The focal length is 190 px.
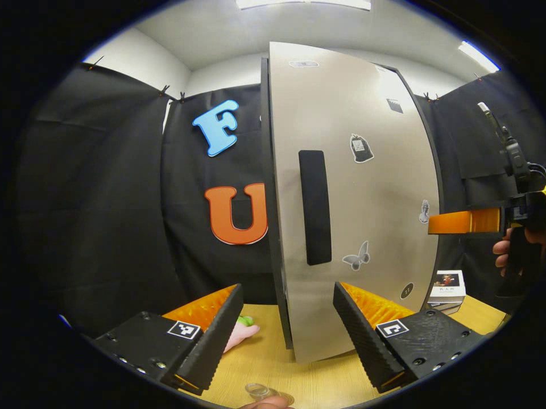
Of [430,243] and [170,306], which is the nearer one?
[430,243]

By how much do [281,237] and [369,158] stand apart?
0.762ft

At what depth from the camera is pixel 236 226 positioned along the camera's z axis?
30.00 inches

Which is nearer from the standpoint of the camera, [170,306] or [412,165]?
[412,165]

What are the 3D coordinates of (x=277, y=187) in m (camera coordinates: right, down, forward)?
(0.007, -0.034, 0.309)

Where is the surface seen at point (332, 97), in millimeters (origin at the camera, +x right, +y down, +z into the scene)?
(116, -253, 300)

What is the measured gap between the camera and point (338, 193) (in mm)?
299

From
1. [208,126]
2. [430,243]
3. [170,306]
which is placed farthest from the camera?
[208,126]

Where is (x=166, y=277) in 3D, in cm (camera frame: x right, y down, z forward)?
(-51.5, 38.4, 68.8)

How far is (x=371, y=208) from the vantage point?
0.969 feet

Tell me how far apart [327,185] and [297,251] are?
14.1cm

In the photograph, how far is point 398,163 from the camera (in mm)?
291

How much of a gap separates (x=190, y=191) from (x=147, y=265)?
43.9 centimetres

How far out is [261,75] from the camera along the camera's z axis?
0.313m

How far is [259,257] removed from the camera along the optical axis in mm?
743

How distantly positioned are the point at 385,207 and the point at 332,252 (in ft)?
0.459

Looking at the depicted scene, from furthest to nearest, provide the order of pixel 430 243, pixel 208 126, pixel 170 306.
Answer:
1. pixel 208 126
2. pixel 170 306
3. pixel 430 243

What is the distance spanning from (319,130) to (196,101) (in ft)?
3.088

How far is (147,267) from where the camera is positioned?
0.615 m

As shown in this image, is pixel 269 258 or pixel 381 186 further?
pixel 269 258

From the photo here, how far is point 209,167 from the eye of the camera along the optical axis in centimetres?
80.4

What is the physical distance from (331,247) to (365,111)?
0.321 meters

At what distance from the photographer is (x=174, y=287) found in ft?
2.325
